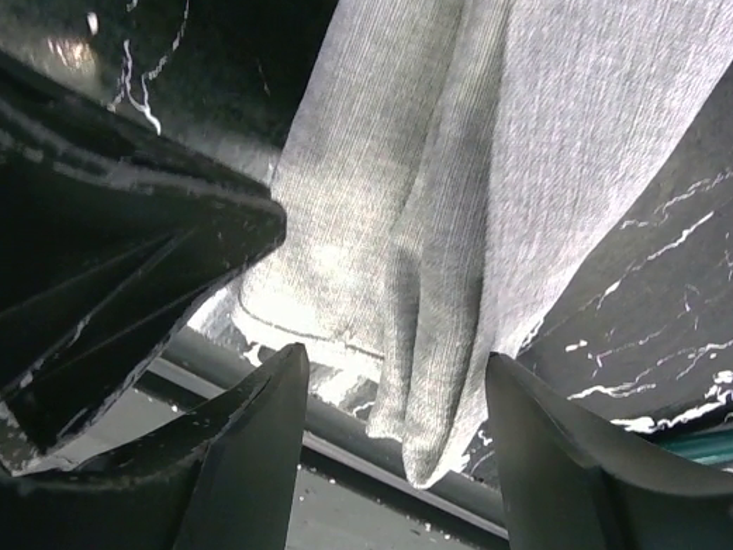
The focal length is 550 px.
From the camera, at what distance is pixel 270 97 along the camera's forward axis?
0.162 metres

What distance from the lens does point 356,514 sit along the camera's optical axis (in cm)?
28.5

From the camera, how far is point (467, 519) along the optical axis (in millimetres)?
297

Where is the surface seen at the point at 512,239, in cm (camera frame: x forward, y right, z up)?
(13.9, 3.7, 0.9)

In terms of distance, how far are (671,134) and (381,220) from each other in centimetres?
8.3

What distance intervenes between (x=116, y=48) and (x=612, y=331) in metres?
0.192

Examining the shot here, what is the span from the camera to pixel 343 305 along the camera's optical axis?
0.190 meters

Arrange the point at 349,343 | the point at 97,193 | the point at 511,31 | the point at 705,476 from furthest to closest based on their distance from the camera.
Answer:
the point at 349,343
the point at 511,31
the point at 97,193
the point at 705,476

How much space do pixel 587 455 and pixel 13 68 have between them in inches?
4.32

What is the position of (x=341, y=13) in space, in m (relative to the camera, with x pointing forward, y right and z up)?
(0.137, -0.006, 0.064)

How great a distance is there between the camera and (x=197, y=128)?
169 millimetres

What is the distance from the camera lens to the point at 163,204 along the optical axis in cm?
10.7

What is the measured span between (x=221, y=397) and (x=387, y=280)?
0.079 m

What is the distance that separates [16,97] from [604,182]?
122 mm

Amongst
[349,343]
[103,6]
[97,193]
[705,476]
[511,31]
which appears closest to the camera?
[705,476]

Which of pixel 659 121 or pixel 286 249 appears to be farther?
pixel 286 249

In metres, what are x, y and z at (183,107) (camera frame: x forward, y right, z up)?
(0.165, -0.053, 0.049)

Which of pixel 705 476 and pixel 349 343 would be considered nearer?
pixel 705 476

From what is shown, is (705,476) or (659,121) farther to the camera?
(659,121)

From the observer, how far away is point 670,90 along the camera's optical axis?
0.413 ft

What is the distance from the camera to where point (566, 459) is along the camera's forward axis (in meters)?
0.077

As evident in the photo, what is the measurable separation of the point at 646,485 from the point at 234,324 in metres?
0.175

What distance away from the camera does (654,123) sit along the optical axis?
13.0 cm
